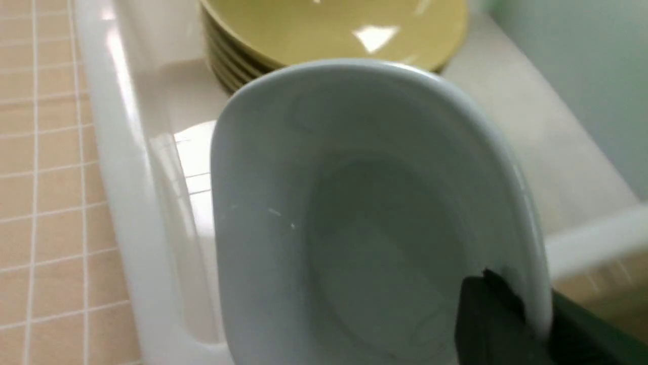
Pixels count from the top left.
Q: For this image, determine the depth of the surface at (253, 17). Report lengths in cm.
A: 40.2
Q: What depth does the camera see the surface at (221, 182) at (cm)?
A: 16.1
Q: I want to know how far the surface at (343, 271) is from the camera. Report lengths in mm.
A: 175
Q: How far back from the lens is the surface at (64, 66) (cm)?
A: 48.7
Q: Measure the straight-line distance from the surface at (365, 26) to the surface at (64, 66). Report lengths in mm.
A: 318
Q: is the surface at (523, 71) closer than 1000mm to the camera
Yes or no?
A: yes
